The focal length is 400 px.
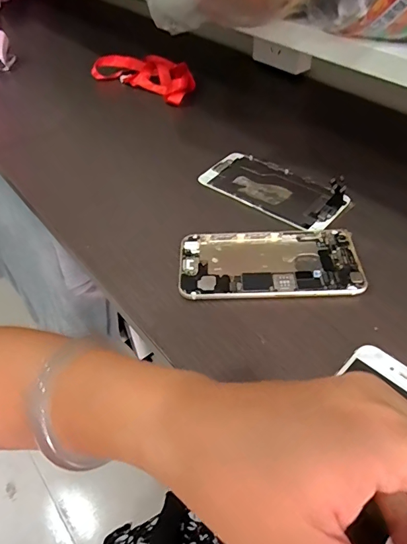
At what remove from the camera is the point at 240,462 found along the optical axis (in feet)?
0.430

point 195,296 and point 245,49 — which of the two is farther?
point 245,49

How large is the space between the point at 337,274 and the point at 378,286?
0.030 m

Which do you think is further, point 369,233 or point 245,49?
point 245,49

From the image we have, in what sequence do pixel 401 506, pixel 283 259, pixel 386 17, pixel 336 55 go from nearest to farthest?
pixel 401 506, pixel 386 17, pixel 336 55, pixel 283 259

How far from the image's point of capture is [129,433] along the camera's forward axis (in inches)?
6.28

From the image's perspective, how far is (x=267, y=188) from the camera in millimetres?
375

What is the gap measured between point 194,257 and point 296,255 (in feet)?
0.268

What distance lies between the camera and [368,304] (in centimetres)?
28.1

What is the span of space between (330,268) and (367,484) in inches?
8.14

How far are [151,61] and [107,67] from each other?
0.218 feet

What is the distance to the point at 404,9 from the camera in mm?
227

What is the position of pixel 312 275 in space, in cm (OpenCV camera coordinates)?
(8.2, 0.3, 30.0)

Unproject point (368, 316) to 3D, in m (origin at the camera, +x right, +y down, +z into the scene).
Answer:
(0.114, 0.031, 0.275)

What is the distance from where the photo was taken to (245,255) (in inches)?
12.66

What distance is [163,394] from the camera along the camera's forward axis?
0.526ft

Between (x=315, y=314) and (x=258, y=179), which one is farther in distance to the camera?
(x=258, y=179)

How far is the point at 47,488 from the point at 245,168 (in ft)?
3.232

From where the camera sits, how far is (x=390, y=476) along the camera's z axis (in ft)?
0.378

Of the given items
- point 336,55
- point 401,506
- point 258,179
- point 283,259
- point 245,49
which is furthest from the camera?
point 245,49

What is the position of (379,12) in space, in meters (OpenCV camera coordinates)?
(0.102, -0.150, 0.231)

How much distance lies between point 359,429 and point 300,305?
0.165 meters

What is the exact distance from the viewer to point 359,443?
0.389 ft
